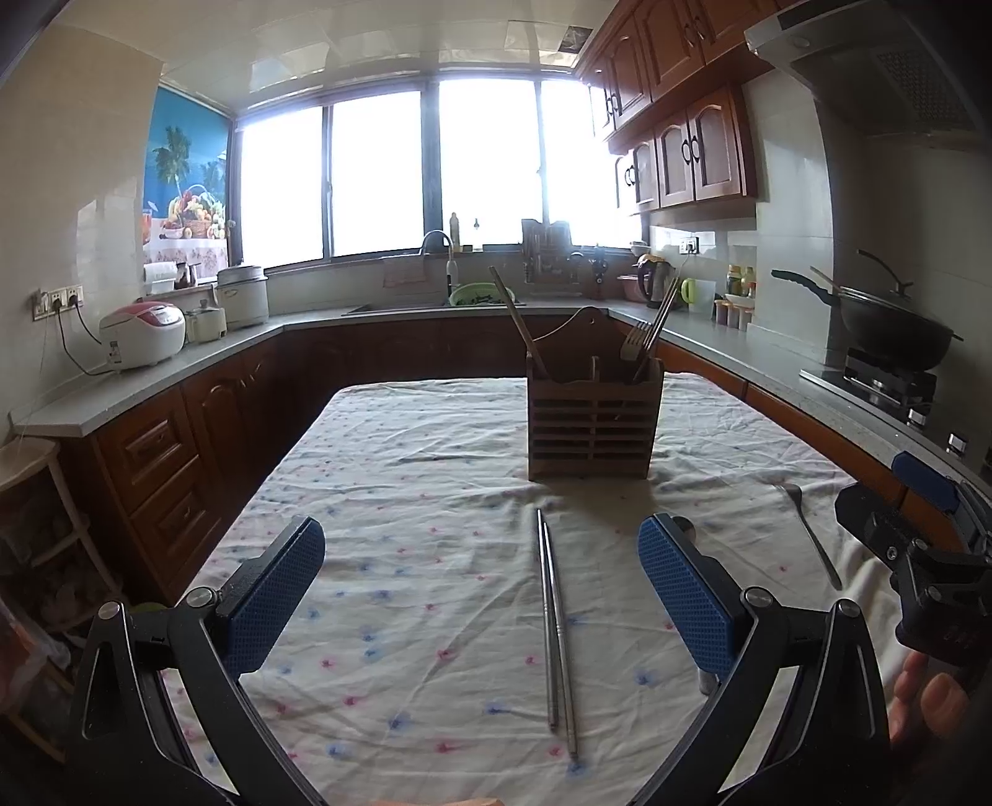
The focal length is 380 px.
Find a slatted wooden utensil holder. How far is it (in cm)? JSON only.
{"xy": [590, 423], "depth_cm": 39.4}
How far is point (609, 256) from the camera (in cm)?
192.3
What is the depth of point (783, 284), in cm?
80.3
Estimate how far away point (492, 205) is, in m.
2.050
